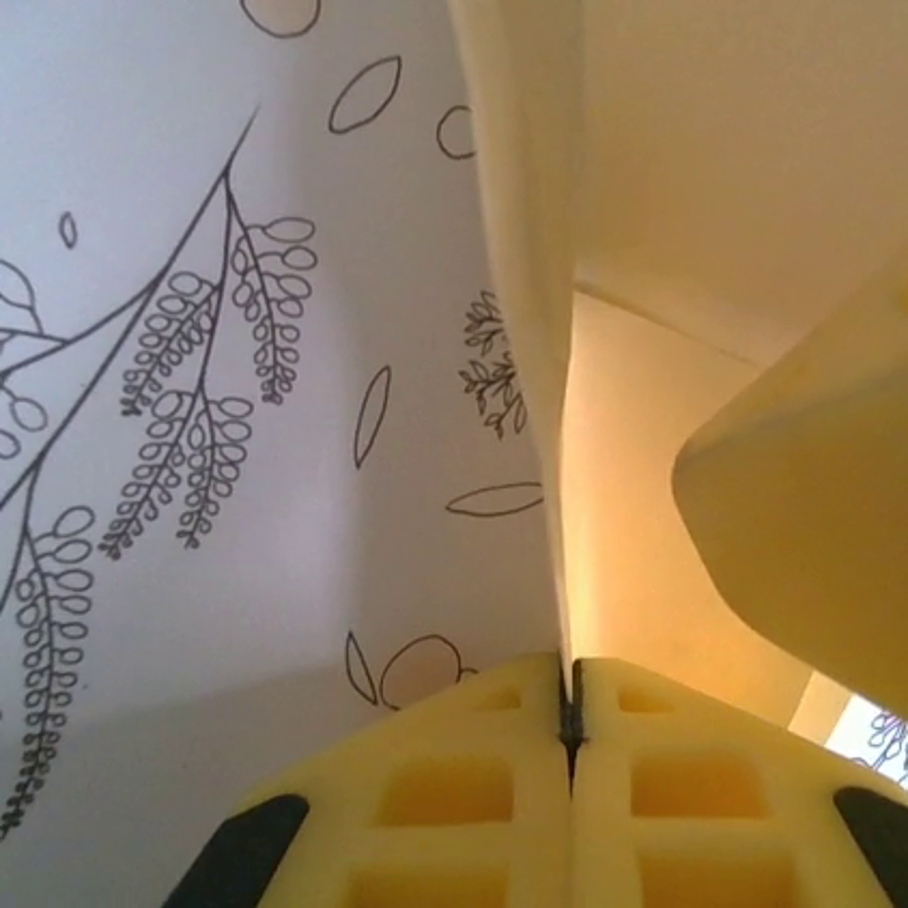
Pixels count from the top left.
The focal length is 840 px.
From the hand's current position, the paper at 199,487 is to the left.
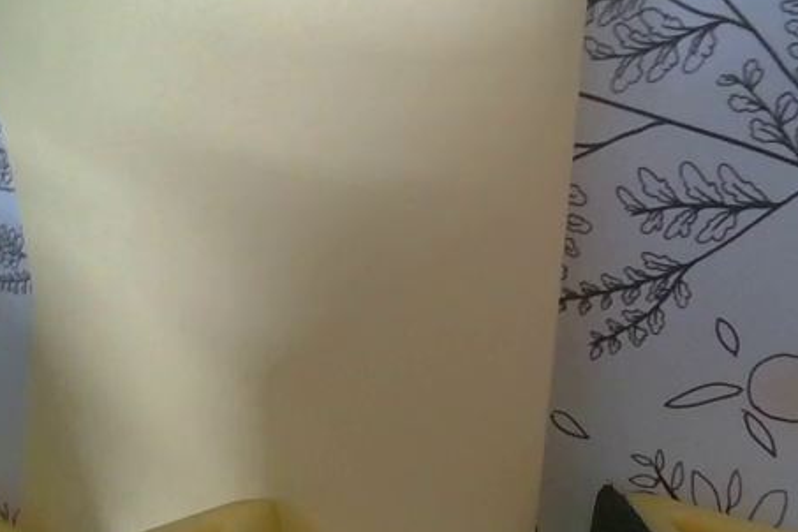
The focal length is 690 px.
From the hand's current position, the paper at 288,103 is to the left.
